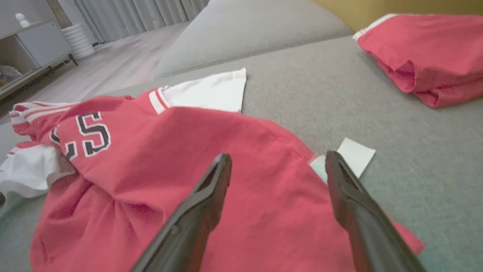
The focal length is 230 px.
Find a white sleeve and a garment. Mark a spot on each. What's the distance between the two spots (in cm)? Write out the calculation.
White sleeve: pixel (35, 165), depth: about 20.4 cm
Garment: pixel (454, 58), depth: about 20.1 cm
Offset in the image plane: about 39.0 cm
Depth offset = 20.4 - 20.1 = 0.3 cm
Total distance = sqrt(offset in the image plane^2 + depth offset^2) = sqrt(39.0^2 + 0.3^2) = 39.0 cm
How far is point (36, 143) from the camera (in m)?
0.217
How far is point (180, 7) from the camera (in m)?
3.216
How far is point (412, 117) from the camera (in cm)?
19.7
